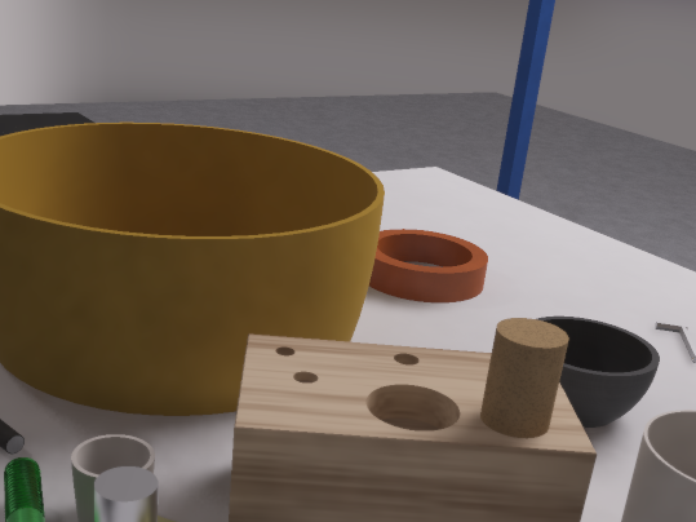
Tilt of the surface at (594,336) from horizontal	84°
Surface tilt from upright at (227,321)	4°
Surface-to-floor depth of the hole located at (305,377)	0.4 cm
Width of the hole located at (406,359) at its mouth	1.2 cm
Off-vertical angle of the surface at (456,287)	0°
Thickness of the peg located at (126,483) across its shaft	2.3 cm
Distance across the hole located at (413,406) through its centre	4.0 cm
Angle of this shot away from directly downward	70°
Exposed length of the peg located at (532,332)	4.1 cm
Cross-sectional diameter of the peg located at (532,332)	2.9 cm
